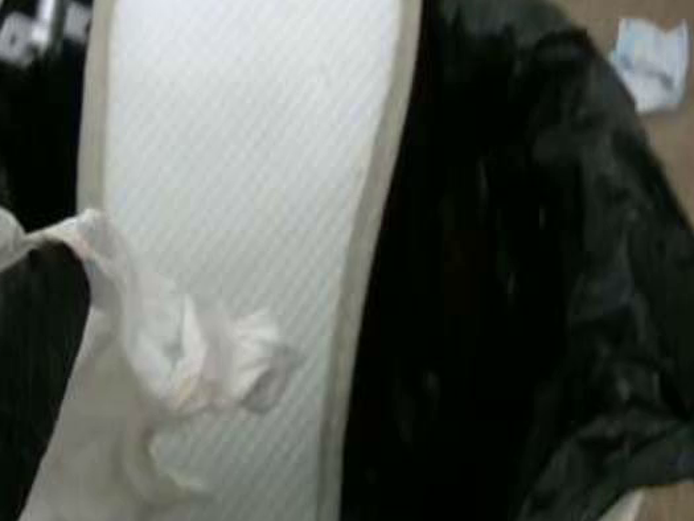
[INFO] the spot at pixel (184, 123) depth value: 20.5 cm
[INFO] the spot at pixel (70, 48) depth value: 23.8 cm
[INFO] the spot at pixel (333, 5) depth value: 21.0 cm
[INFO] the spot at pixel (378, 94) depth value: 20.5 cm
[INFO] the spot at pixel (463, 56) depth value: 21.3 cm
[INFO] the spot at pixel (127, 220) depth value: 20.4 cm
